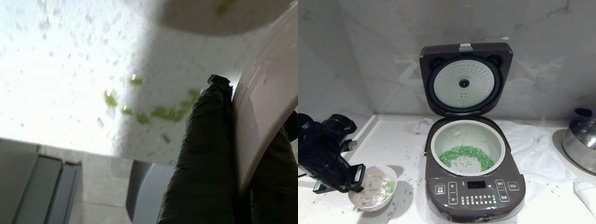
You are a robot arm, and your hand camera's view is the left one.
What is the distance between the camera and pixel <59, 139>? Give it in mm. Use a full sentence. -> The distance from the camera to pixel <59, 139> is 282 mm.
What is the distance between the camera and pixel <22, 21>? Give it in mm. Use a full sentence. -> The distance from the camera to pixel <22, 21> is 238 mm.
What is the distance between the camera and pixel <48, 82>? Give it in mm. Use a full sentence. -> The distance from the camera to pixel <48, 82> is 258 mm.
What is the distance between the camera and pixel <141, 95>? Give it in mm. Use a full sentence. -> The distance from the camera to pixel <141, 95> is 258 mm.
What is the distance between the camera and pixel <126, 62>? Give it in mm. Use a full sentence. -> The distance from the camera to pixel <126, 62> is 246 mm.
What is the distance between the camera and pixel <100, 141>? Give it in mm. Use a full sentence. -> The distance from the camera to pixel <100, 141> is 280 mm.
